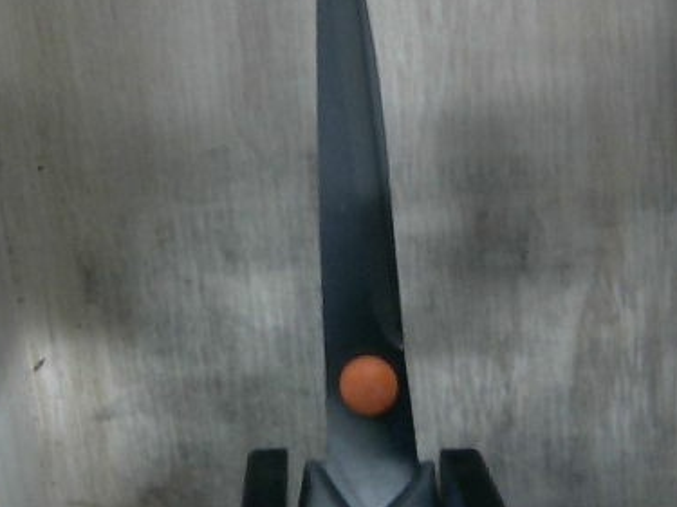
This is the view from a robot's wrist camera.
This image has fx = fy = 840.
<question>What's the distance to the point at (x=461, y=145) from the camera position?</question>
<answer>167 mm.</answer>
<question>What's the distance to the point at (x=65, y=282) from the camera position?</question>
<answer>175 mm.</answer>
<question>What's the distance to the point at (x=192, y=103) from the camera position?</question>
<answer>165 mm.</answer>
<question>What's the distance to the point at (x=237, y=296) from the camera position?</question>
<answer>175 mm.</answer>
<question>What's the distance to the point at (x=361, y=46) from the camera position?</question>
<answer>142 mm.</answer>
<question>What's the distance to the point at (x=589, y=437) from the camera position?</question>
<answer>181 mm.</answer>
